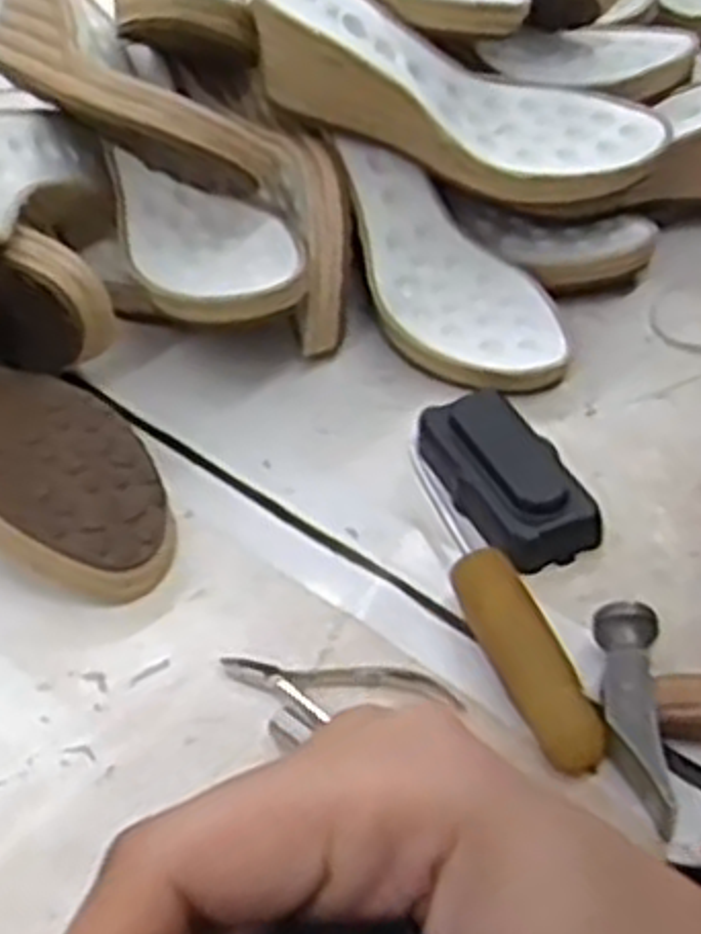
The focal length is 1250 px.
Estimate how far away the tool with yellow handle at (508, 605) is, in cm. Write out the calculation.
Opposite edges: (410, 449), (591, 771)
True span ≈ 16.1 cm
Span in pixels = √((591 − 410)² + (771 − 449)²) = 369 px
Depth = focal length × true span ÷ span in pixels = 1250 × 16.1 ÷ 369 = 54.5 cm
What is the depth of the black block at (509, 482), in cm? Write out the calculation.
Opposite edges: (445, 403), (568, 563)
True span ≈ 9.5 cm
Span in pixels = √((568 − 445)² + (563 − 403)²) = 202 px
Depth = focal length × true span ÷ span in pixels = 1250 × 9.5 ÷ 202 = 58.8 cm
